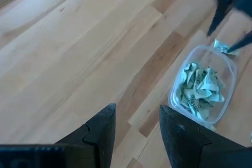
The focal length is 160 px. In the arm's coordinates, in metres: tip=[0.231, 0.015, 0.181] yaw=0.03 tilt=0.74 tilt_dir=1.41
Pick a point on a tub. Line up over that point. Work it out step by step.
Tub: pixel (229, 93)
Going straight down, the gripper lands at: (112, 135)
Gap right in the image ≈ 0.244 m
Gap up in the image ≈ 0.086 m
Image right, in the arm's axes = (cos(yaw), sin(yaw)) = (cos(0.03), sin(0.03)) = (1.000, 0.030)
Image up, in the arm's axes = (-sin(yaw), cos(yaw)) = (-0.030, 1.000)
Move = gap right * image right + gap up * image up = 0.244 * (1.000, 0.030) + 0.086 * (-0.030, 1.000) = (0.241, 0.093) m
Goal = tip + move = (0.231, 0.015) + (0.241, 0.093) = (0.472, 0.108) m
Length of the move = sqrt(0.241^2 + 0.093^2) = 0.258 m
Already lined up (within 0.02 m)? 0.258 >= 0.02, so no
